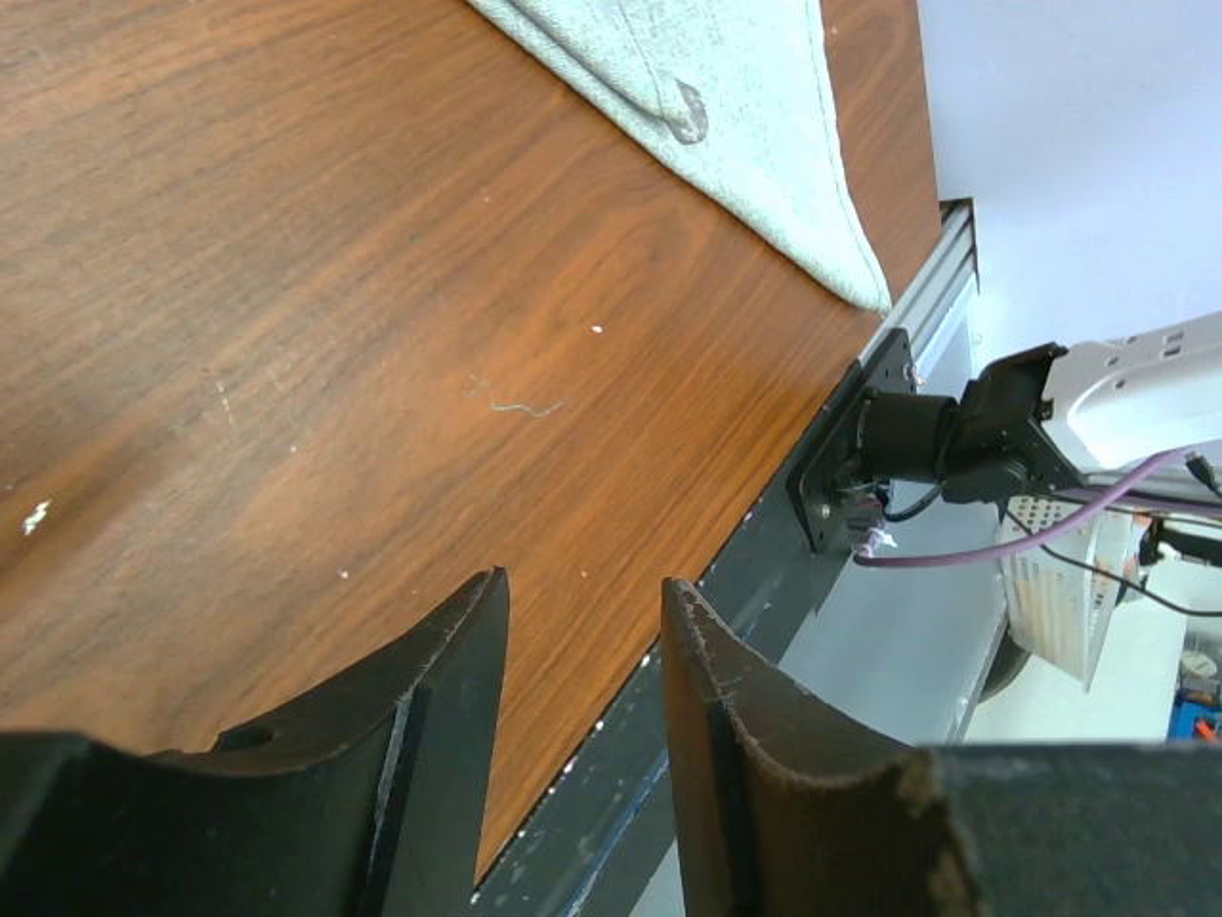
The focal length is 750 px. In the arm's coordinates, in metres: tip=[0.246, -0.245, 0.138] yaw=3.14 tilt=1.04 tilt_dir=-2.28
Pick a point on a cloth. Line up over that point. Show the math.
Cloth: at (718, 85)
Going straight down, the gripper lands at: (289, 505)
Offset right in the image ~ 0.228 m
Offset up in the image ~ 0.186 m
Image right, in the arm's axes = (cos(yaw), sin(yaw)) = (cos(3.14), sin(3.14)) = (-1.000, 0.002)
Image up, in the arm's axes = (-sin(yaw), cos(yaw)) = (-0.002, -1.000)
Move = offset right * image right + offset up * image up = 0.228 * (-1.000, 0.002) + 0.186 * (-0.002, -1.000) = (-0.228, -0.186) m
Goal = tip + move = (0.246, -0.245) + (-0.228, -0.186) = (0.018, -0.431) m
Distance to move = sqrt((-0.228)**2 + (-0.186)**2) = 0.294 m
Already lined up (within 0.02 m)? 0.294 >= 0.02, so no
